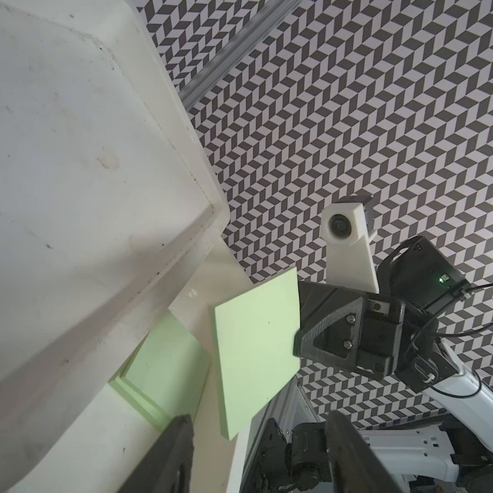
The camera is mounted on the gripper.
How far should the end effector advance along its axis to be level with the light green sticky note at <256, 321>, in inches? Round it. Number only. 3
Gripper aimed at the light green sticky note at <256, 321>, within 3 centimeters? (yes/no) yes
